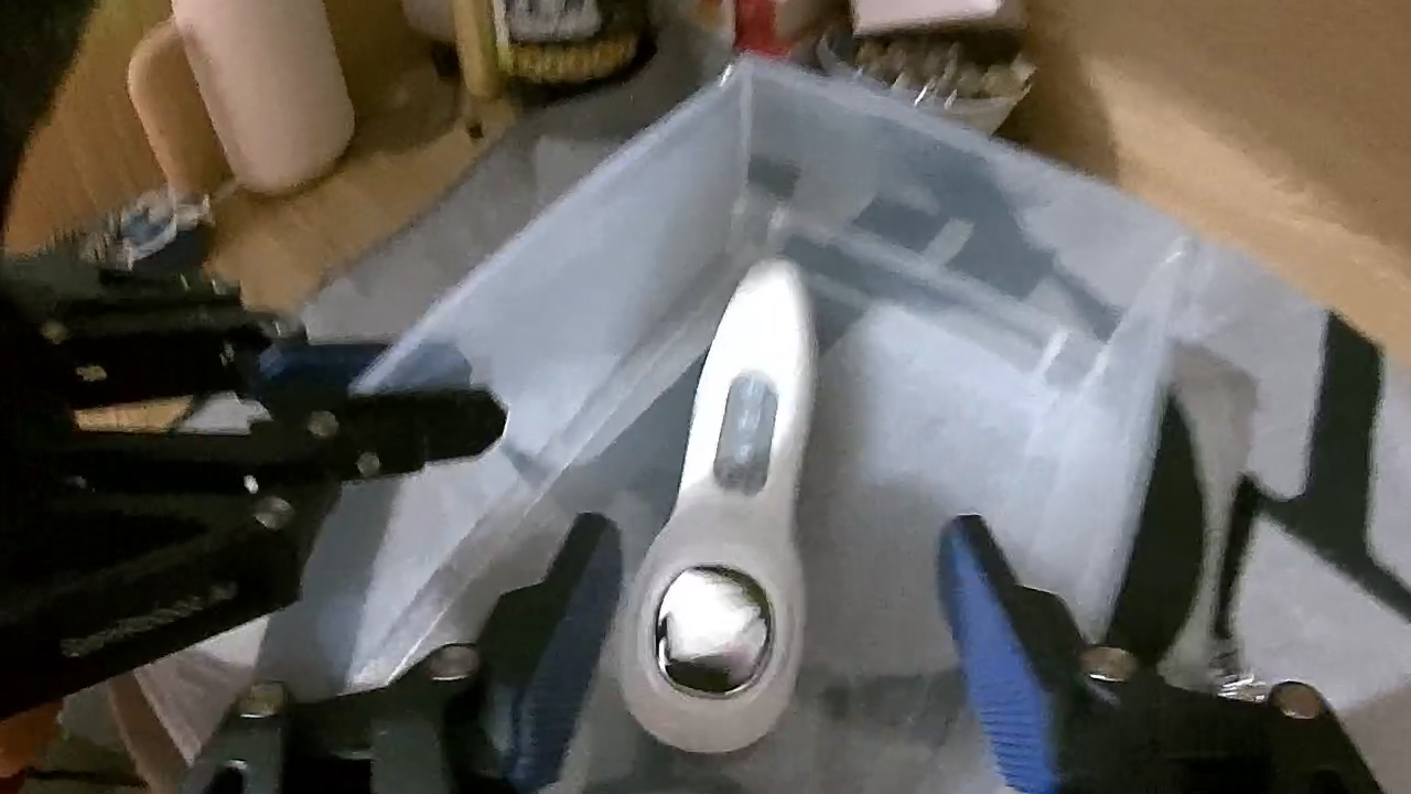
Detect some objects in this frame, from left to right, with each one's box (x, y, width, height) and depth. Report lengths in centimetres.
1. white handheld device: [618, 260, 199, 493]; 14.1 cm
2. small bowl: [816, 29, 214, 106]; 29.7 cm

